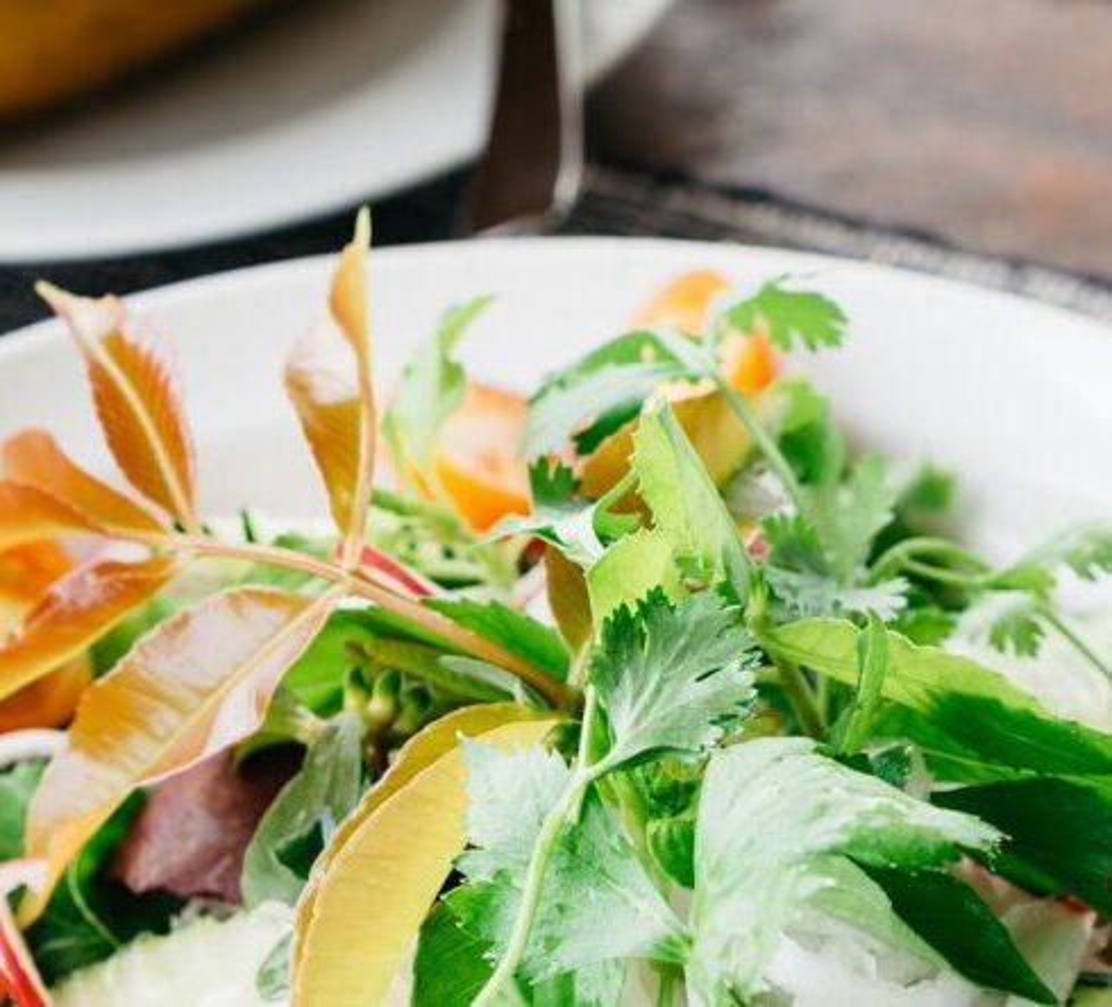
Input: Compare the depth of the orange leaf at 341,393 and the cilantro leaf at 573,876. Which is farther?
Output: the orange leaf
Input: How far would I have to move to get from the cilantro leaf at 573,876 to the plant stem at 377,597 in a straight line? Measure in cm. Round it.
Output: approx. 6 centimeters
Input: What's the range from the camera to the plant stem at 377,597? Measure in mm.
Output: approx. 401 millimeters
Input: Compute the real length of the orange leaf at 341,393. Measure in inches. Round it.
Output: approx. 2 inches
